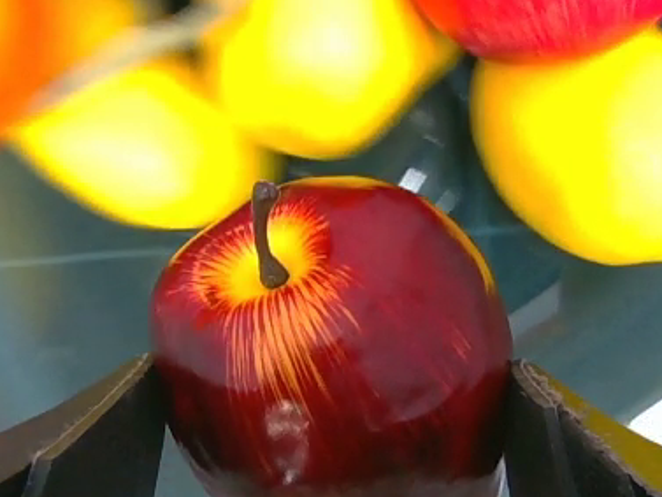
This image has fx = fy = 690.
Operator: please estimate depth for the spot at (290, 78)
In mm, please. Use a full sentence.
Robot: The distance between the lens and the spot at (290, 78) is 195 mm.
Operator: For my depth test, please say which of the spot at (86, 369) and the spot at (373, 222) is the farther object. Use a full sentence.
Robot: Between the spot at (86, 369) and the spot at (373, 222), the more distant from the lens is the spot at (86, 369).
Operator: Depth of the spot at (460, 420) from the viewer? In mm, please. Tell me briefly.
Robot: The spot at (460, 420) is at a depth of 121 mm.
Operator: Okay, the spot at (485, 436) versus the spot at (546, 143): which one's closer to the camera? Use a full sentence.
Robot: The nearer to the camera, of the spot at (485, 436) and the spot at (546, 143), is the spot at (485, 436).
